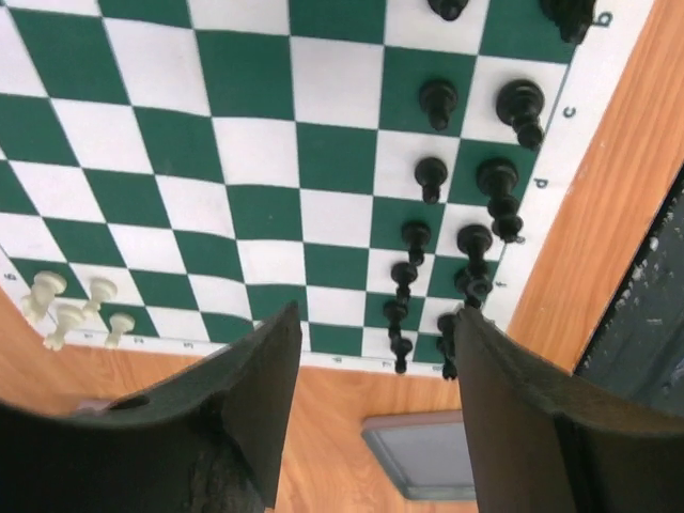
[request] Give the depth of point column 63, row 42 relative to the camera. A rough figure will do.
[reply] Maybe 20 centimetres.
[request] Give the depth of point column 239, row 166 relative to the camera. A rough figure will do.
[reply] Maybe 23 centimetres.
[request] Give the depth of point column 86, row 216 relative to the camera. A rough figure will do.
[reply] Maybe 27 centimetres.
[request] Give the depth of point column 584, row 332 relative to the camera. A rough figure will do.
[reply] Maybe 29 centimetres.
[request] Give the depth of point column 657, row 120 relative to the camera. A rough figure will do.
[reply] Maybe 19 centimetres.
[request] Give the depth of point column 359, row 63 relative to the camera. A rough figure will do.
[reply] Maybe 19 centimetres.
